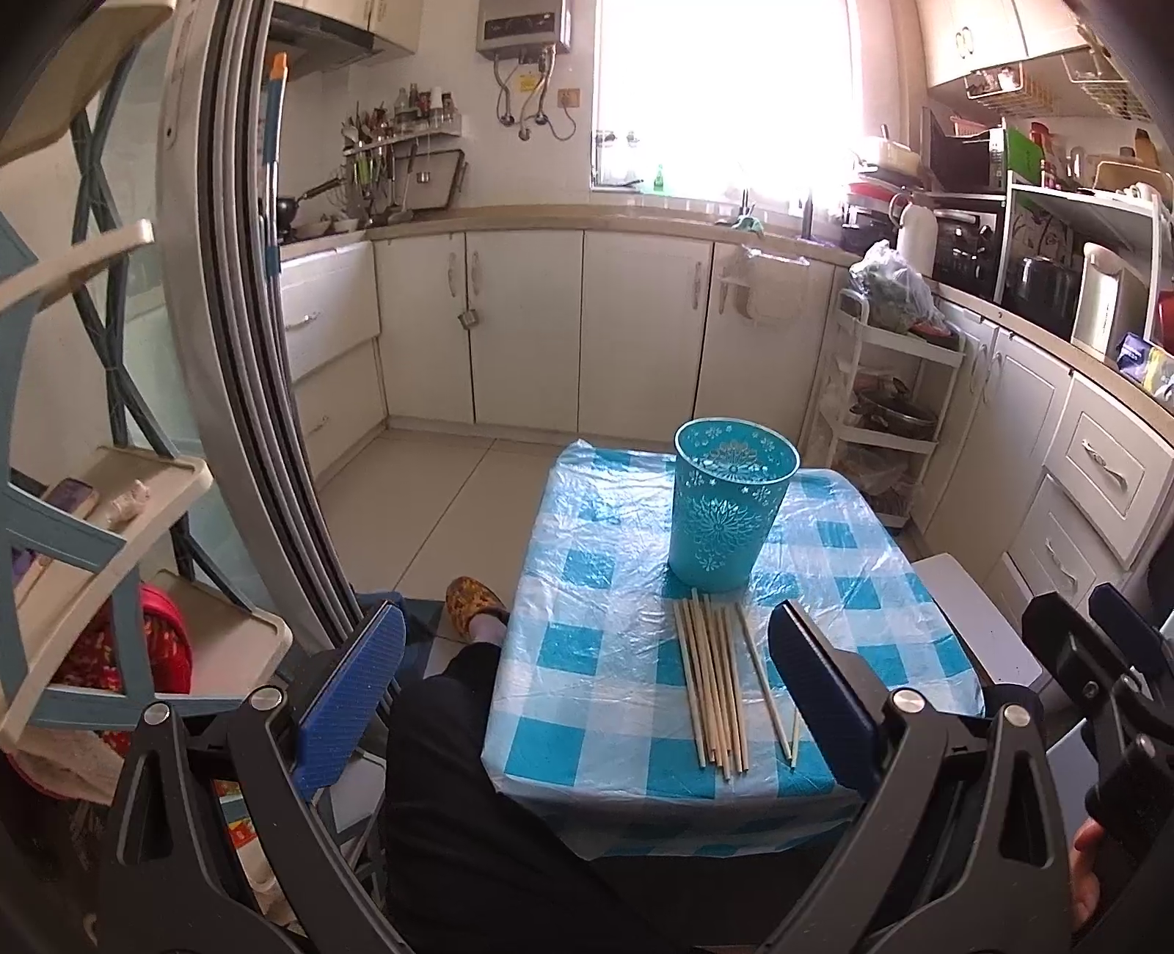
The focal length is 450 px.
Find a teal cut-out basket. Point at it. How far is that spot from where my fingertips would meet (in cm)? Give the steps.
Where the fingertips would meet: pixel (582, 595), depth ≈ 13.1 cm
Teal cut-out basket: pixel (748, 488), depth ≈ 38.9 cm
Ahead = object depth - fingertip depth = 38.9 - 13.1 = 25.8 cm
Right of the fingertips ≈ 14.8 cm
Down from the fingertips ≈ -2.5 cm
Total distance = √(ahead² + right² + down²) = √(25.8² + 14.8² + (-2.5)²) = 29.8 cm
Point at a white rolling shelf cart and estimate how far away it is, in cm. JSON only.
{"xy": [850, 312], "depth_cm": 99.3}
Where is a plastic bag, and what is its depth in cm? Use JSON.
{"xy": [899, 296], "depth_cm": 84.6}
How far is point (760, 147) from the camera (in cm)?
134.4
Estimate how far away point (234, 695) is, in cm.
24.5
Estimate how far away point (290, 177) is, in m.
1.270
